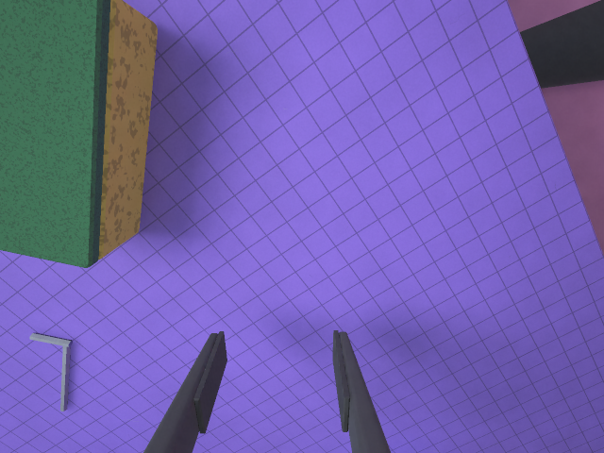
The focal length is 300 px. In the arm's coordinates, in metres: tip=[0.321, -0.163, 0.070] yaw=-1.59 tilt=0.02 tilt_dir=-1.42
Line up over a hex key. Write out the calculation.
Hex key: pixel (65, 362)
Spot straight below the gripper: (281, 308)
Gap right in the picture ≈ -0.130 m
Gap up in the picture ≈ -0.033 m
Picture right, in the arm's axes = (cos(yaw), sin(yaw)) = (cos(-1.59), sin(-1.59)) = (-0.019, -1.000)
Picture up, in the arm's axes = (-sin(yaw), cos(yaw)) = (1.000, -0.019)
Move = gap right × picture right + gap up × picture up = -0.130 × (-0.019, -1.000) + (-0.033) × (1.000, -0.019) = (-0.031, 0.131) m
Target = tip + move = (0.321, -0.163) + (-0.031, 0.131) = (0.290, -0.032) m
Distance to move = √((-0.031)² + 0.131²) = 0.135 m
Lined up before moving (within 0.02 m)? 0.135 ≥ 0.02, so no
